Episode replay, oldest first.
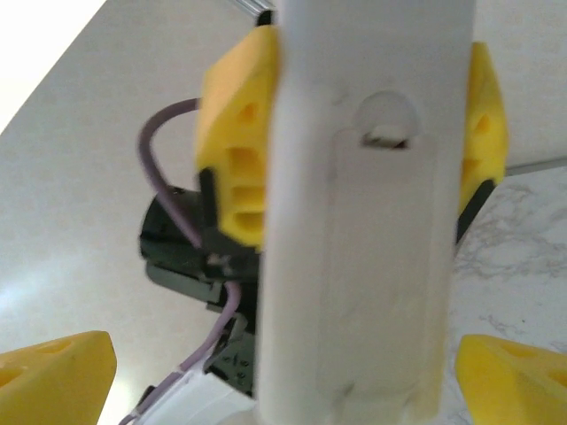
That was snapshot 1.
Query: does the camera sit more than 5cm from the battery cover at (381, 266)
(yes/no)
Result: Yes
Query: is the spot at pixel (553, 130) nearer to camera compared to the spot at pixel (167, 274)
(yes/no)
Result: No
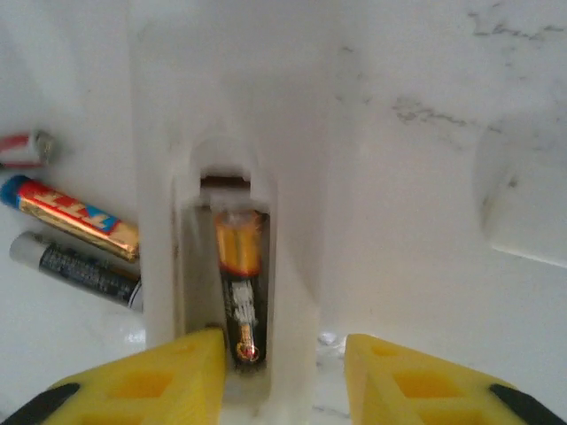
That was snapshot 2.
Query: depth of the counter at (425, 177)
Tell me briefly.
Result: Around 9.9cm.
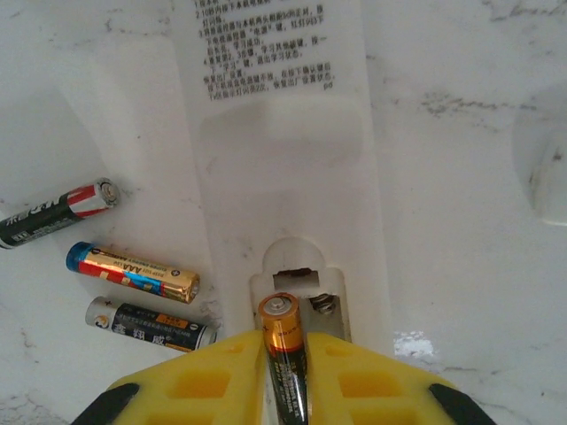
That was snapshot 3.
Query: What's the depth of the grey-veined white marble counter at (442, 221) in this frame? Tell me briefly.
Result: About 10.4cm from the camera.
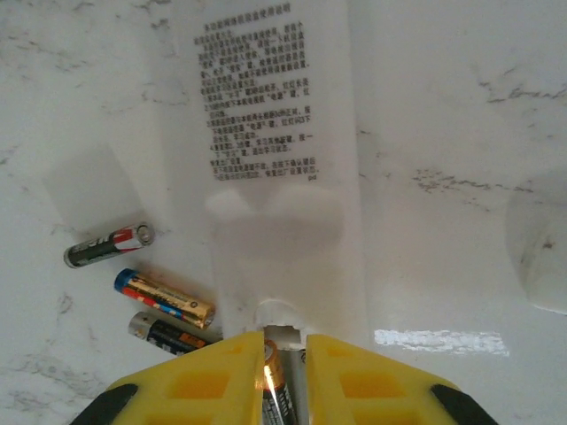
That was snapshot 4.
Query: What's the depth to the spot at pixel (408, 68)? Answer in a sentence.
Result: It's about 9.7cm away.
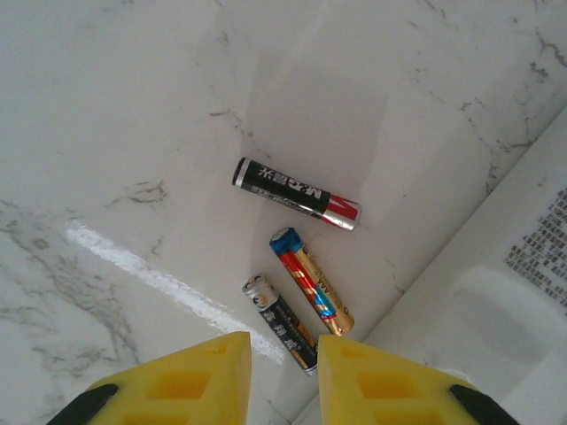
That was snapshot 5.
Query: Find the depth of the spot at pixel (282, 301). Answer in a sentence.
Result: I'd say 12.3cm.
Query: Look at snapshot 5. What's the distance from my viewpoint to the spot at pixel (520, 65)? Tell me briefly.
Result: Depth: 11.0cm.
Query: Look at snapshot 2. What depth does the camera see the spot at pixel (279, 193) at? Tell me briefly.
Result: Looks like 8.0cm.
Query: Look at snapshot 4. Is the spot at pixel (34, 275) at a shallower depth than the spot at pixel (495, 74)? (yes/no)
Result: No
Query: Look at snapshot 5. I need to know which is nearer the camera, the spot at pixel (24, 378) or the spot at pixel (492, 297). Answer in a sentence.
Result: I'd say the spot at pixel (492, 297).
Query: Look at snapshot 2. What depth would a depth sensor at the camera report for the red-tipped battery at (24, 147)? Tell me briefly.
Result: Estimated at 9.5cm.
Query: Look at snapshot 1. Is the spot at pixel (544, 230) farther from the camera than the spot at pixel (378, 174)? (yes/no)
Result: Yes
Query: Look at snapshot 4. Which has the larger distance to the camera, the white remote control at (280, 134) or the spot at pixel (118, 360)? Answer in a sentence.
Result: The spot at pixel (118, 360) lies farther out.
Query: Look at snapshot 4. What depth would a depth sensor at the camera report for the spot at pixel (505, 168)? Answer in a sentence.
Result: The spot at pixel (505, 168) sits about 9.5cm away.
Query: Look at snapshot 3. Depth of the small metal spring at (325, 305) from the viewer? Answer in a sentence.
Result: The camera is 9.5cm from the small metal spring at (325, 305).
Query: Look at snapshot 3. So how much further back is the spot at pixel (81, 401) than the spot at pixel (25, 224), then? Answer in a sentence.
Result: The spot at pixel (81, 401) is farther by 2.0cm.
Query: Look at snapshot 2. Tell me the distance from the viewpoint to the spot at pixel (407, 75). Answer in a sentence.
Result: I'd say 9.4cm.
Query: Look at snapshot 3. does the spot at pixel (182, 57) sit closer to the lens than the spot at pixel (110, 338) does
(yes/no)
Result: Yes
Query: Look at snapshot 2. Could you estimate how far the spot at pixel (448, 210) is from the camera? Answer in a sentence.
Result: It's about 10.0cm away.
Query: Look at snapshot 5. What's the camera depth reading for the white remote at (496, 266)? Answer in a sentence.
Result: I'd estimate 10.6cm.
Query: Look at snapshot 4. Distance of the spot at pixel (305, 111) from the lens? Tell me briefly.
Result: Maybe 8.9cm.
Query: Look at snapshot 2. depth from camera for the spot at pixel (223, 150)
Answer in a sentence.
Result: It's 7.8cm away.
